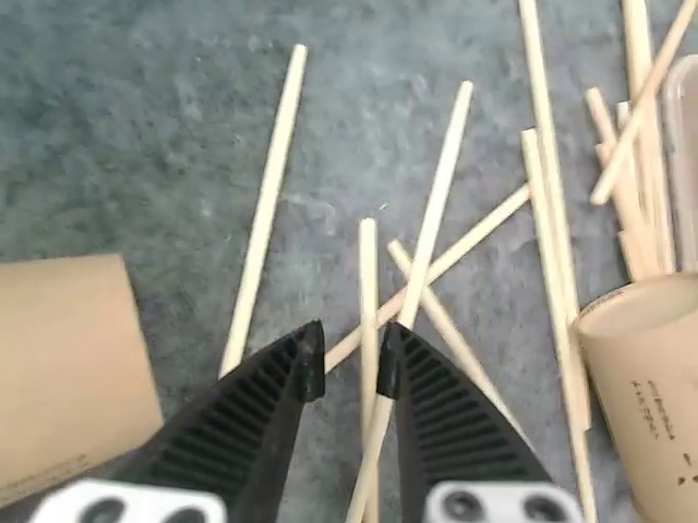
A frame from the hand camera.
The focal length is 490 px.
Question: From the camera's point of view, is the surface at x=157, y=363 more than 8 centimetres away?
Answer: yes

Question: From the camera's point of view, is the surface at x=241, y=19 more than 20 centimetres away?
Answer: no

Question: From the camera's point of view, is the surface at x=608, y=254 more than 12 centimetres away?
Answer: yes

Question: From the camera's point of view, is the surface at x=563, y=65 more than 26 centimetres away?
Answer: no

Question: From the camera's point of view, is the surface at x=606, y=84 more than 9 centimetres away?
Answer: yes

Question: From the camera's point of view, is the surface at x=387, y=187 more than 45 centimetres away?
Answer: no

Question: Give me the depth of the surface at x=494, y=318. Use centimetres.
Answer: It's roughly 21.0 centimetres from the lens.

